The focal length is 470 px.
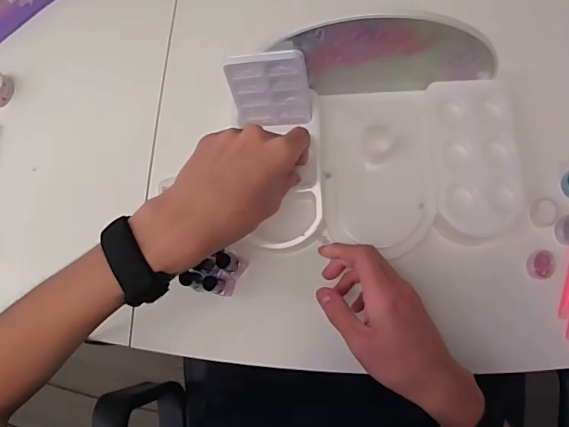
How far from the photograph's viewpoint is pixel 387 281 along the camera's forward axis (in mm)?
374

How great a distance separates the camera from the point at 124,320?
1.575 ft

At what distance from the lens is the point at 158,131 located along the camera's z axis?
52.5 centimetres

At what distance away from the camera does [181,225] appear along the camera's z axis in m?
0.324

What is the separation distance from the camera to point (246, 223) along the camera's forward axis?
1.152ft

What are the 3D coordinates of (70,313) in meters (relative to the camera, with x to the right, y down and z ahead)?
(-0.144, 0.072, 0.296)

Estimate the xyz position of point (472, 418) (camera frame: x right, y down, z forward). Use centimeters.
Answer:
(16.4, 17.5, 35.4)

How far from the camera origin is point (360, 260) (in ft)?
1.258

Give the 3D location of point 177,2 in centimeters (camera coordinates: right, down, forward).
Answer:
(-13.5, -27.4, 55.8)

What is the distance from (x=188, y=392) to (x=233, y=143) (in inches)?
18.82

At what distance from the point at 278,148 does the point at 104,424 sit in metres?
0.379

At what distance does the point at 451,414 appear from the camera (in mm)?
352

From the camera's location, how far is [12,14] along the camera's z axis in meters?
0.562

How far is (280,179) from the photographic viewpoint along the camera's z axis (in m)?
0.370
